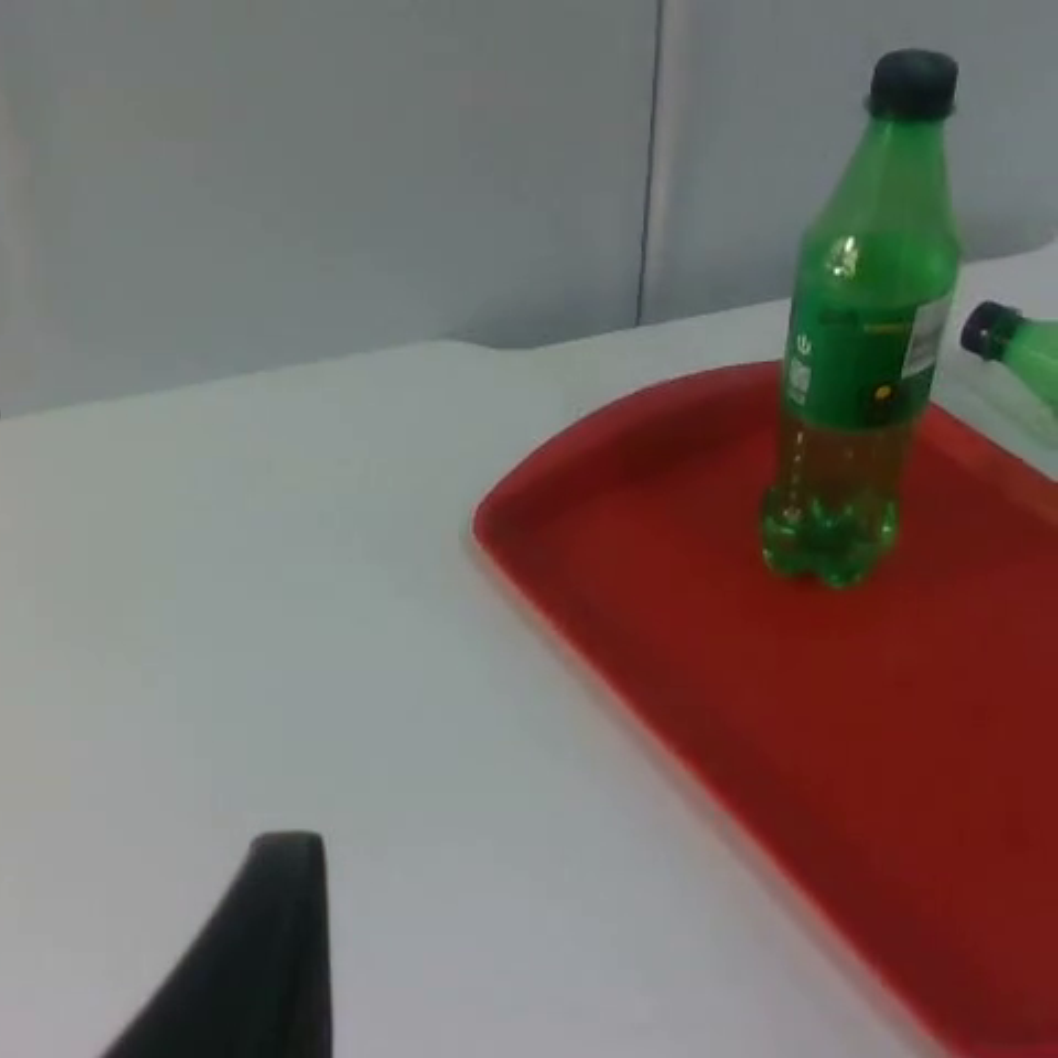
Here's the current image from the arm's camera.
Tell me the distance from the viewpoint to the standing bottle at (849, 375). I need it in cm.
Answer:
Roughly 55 centimeters from the viewpoint.
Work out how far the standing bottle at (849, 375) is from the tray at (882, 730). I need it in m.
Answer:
Looks like 0.15 meters.
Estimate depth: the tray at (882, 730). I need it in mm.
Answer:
It's 566 millimeters away.
